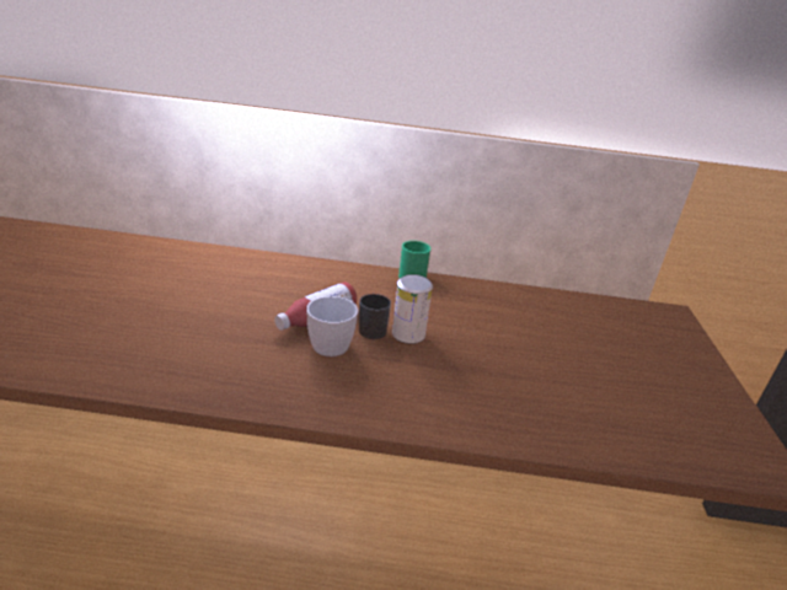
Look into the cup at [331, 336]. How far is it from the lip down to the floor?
about 8 cm
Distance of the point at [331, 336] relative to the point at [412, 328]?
about 17 cm
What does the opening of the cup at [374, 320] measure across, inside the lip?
about 6 cm
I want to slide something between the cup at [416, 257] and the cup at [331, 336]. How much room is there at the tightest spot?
about 26 cm
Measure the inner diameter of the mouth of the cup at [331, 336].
about 9 cm
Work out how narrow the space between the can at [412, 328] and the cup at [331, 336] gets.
about 8 cm
